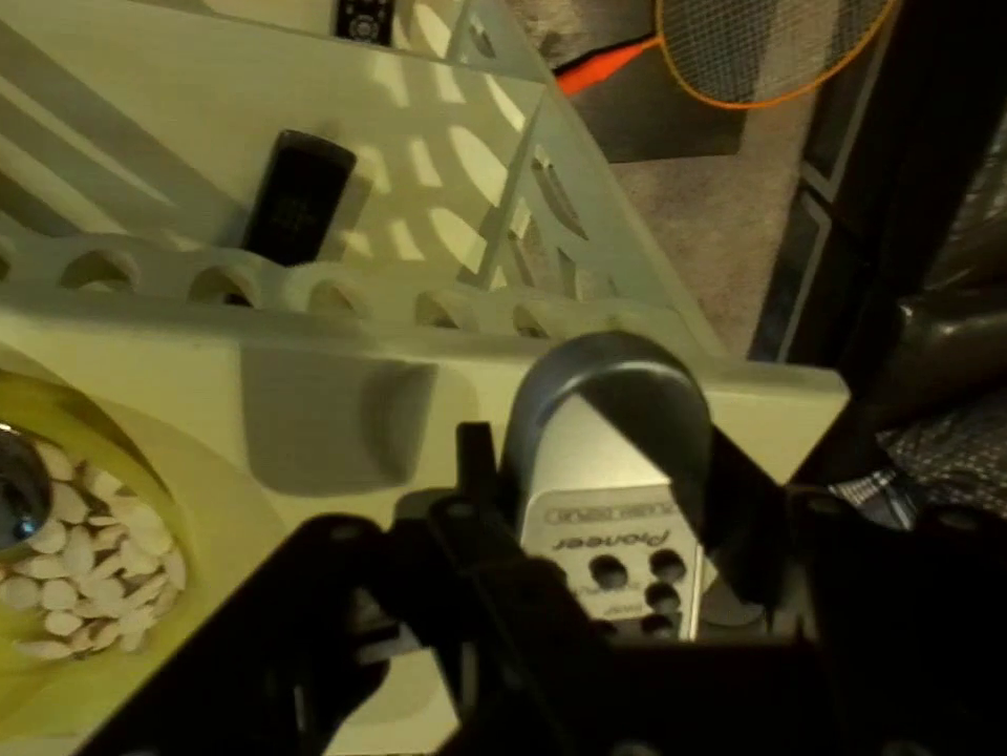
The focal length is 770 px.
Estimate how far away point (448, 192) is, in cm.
56.9
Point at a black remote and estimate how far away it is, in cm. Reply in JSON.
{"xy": [313, 164], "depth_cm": 51.9}
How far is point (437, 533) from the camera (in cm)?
12.0
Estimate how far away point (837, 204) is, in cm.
147.1
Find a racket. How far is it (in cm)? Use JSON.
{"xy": [751, 50], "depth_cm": 95.6}
